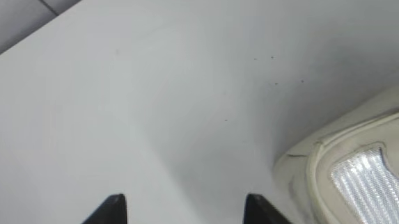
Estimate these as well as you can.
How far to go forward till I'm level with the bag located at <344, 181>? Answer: around 11.1 centimeters
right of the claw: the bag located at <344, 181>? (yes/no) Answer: yes
